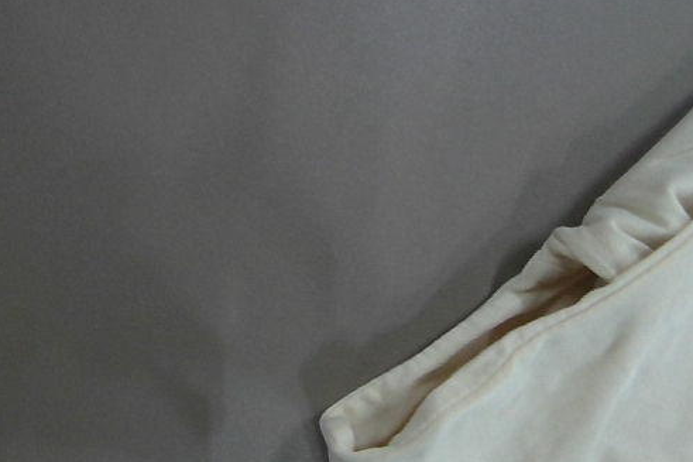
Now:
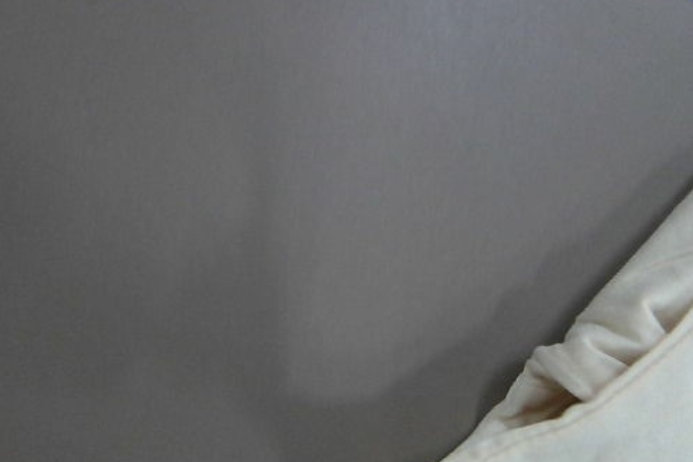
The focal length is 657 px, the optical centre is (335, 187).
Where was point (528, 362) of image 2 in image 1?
[548, 241]
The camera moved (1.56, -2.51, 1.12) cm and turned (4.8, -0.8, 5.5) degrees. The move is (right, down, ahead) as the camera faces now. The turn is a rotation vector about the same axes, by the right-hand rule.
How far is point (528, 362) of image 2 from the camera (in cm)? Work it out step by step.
In image 1: (548, 241)
Lens distortion: small
With the camera's turn undone = (548, 241) rotated by (-4.8, 0.8, -5.5) degrees = (567, 276)
Shift in y = 276 - 362 = -86 px
Pixels from centre = 276 - 187 = 89 px
Depth = (focal length * move down - pixels from centre * move ahead) / shift = (657 * (-2.51) - 89 * 1.12) / (-86) = (-1649.07 - 99.68) / (-86) = -1748.75 / (-86) = 20.3 cm
